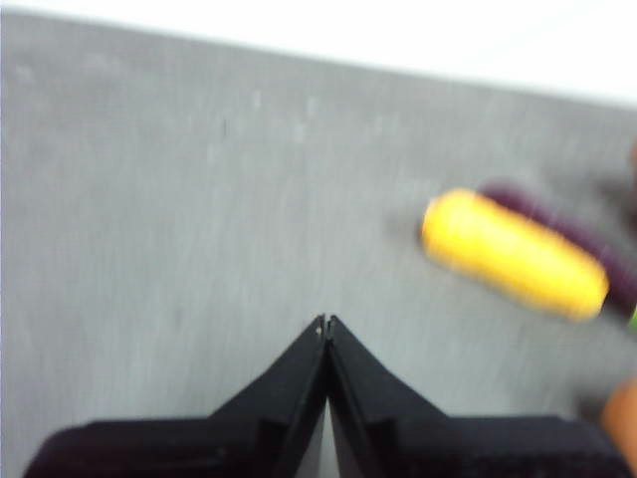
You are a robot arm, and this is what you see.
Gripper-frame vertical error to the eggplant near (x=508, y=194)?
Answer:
2.4 centimetres down
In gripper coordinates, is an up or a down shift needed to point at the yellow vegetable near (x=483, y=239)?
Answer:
Down
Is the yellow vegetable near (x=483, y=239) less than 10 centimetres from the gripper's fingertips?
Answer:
No
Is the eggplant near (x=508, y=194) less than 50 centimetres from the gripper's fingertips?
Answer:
Yes
